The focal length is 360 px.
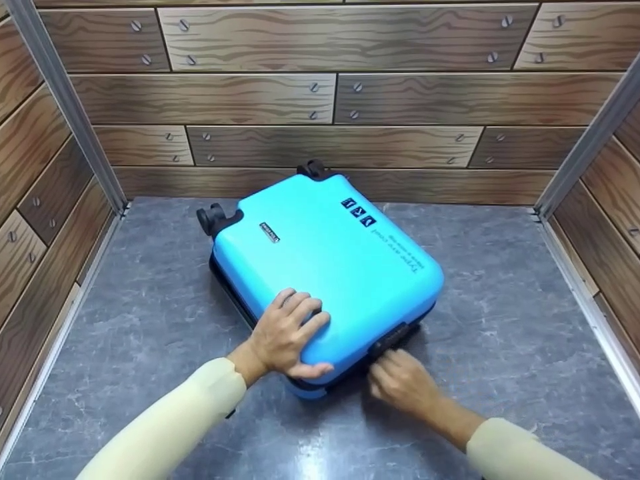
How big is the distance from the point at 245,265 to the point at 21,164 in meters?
0.489

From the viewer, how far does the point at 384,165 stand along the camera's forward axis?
37.56 inches

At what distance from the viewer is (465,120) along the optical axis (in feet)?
2.829

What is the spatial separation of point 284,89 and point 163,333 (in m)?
0.583

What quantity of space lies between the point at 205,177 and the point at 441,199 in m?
0.656

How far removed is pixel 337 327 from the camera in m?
0.552

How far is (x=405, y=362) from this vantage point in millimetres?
608

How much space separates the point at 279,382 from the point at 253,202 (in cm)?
34.8

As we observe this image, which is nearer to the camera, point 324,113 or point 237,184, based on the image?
point 324,113

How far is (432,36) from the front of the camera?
71.8 cm

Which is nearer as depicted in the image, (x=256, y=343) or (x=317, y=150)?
(x=256, y=343)

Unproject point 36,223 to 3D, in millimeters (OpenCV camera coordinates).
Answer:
(-584, -33, 691)

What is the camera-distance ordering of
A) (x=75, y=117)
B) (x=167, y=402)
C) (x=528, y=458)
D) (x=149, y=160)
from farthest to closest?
1. (x=149, y=160)
2. (x=75, y=117)
3. (x=528, y=458)
4. (x=167, y=402)

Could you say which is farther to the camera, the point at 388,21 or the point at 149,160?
the point at 149,160

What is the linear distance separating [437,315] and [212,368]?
0.514 meters

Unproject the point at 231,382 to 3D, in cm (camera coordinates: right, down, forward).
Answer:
(-11.7, 18.7, 47.1)

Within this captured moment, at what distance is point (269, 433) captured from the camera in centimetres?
63.8

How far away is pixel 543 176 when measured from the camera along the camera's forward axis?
1.014 meters

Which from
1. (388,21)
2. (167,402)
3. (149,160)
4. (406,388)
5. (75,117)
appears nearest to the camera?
(167,402)

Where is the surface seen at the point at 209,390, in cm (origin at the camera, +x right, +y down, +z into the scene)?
(-13.9, 19.0, 44.9)

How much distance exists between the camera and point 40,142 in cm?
69.5

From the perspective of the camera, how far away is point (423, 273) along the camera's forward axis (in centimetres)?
62.5

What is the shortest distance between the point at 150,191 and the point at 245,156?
12.36 inches
